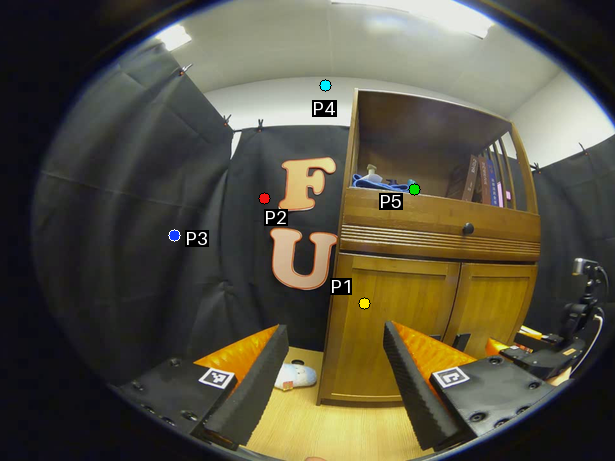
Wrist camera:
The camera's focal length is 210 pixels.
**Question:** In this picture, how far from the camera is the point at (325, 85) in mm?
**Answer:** 1183

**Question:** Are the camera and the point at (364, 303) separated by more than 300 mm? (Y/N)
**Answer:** Y

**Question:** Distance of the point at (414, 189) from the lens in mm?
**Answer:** 498

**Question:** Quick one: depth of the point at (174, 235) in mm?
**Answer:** 722

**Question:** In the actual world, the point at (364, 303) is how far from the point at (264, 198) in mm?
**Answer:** 823

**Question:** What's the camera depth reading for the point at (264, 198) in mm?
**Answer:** 1048

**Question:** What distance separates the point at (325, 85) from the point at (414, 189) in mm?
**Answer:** 1326

